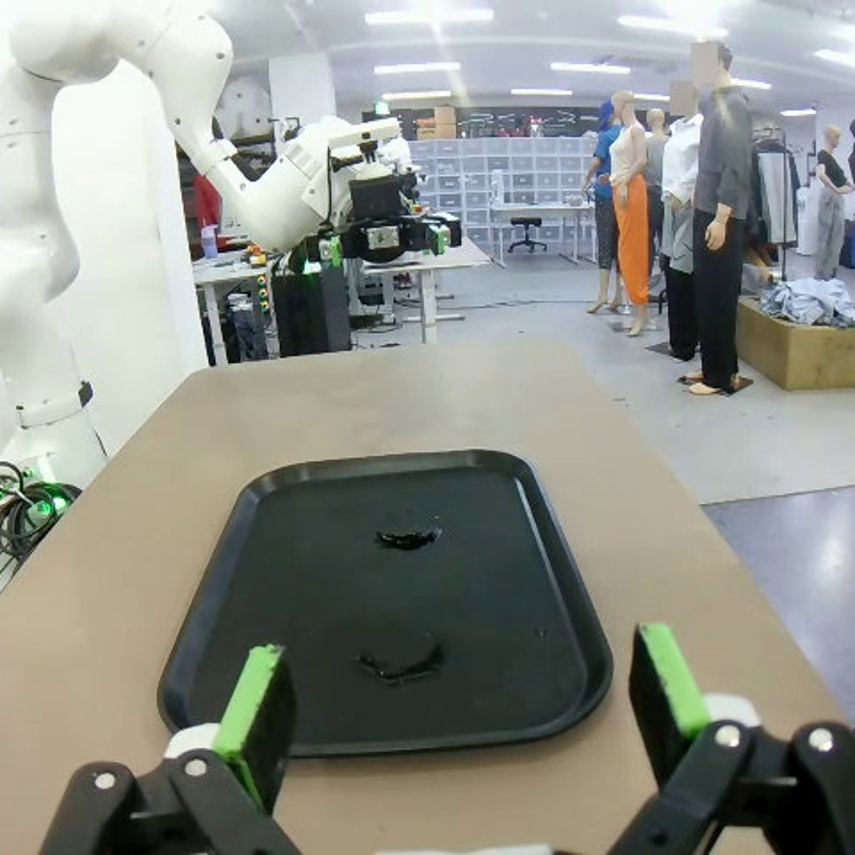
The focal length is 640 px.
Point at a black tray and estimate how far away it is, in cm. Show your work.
Pixel: (301, 578)
Edge pixels: (184, 622), (583, 587)
Size in pixels = √((583 − 184)² + (622 − 587)²) = 401 px
Actual size ≈ 26.6 cm
Depth = focal length × actual size / size in pixels = 640 × 26.6 / 401 = 42.5 cm
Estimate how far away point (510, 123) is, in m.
5.393
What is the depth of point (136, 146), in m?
1.615
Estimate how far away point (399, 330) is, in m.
3.917
